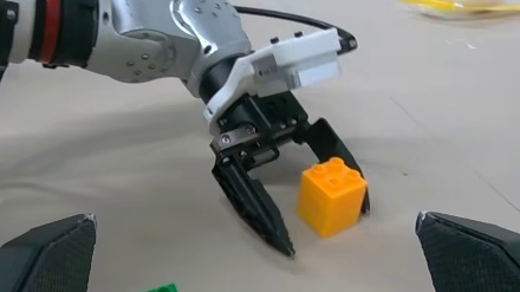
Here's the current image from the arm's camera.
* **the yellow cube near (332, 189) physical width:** 0.041m
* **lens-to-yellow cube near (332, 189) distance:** 0.292m
